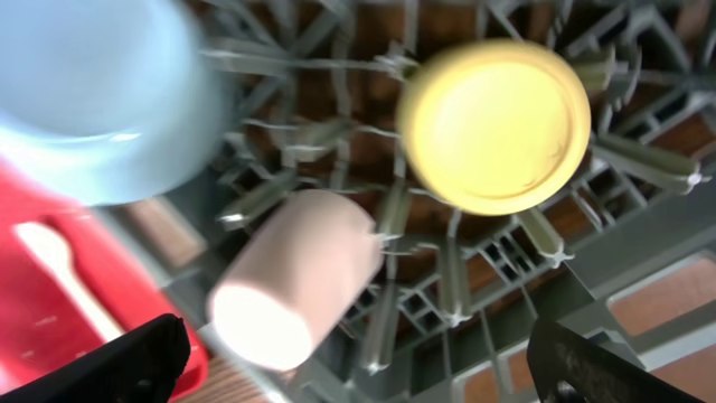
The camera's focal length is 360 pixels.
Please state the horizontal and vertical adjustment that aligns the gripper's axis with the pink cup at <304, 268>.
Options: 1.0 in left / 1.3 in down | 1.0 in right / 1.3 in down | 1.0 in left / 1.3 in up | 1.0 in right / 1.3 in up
1.0 in left / 1.3 in down
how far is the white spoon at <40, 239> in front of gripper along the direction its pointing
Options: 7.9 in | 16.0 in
7.9 in
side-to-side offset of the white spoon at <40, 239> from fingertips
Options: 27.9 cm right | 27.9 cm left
27.9 cm left
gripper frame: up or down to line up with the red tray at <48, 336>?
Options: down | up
down
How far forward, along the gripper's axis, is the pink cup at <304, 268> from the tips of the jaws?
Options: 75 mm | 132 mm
75 mm
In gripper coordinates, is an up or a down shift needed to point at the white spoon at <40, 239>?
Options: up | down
down
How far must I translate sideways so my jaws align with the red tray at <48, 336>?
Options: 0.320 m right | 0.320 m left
0.320 m left
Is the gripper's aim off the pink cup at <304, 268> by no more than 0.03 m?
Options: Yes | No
No
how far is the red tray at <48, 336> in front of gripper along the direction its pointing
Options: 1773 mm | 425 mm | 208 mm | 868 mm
208 mm
